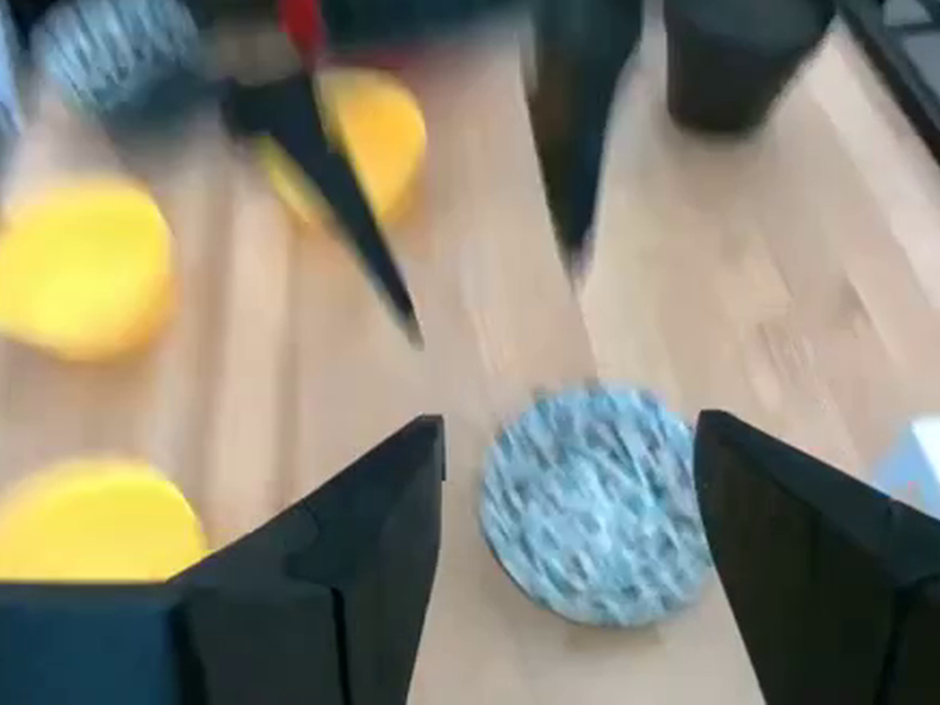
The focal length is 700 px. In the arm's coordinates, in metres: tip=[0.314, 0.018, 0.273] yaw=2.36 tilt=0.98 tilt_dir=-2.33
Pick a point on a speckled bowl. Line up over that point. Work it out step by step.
Speckled bowl: pixel (591, 524)
Going straight down, the gripper lands at: (536, 695)
Gap right in the image ≈ 0.030 m
Gap up in the image ≈ 0.078 m
Image right, in the arm's axes = (cos(yaw), sin(yaw)) = (cos(2.36), sin(2.36)) = (-0.710, 0.704)
Image up, in the arm's axes = (-sin(yaw), cos(yaw)) = (-0.704, -0.710)
Move = gap right × image right + gap up × image up = 0.030 × (-0.710, 0.704) + 0.078 × (-0.704, -0.710) = (-0.076, -0.034) m
Target = tip + move = (0.314, 0.018) + (-0.076, -0.034) = (0.238, -0.016) m
Length of the move = √((-0.076)² + (-0.034)²) = 0.083 m
Lined up already (within 0.02 m)? 0.083 ≥ 0.02, so no
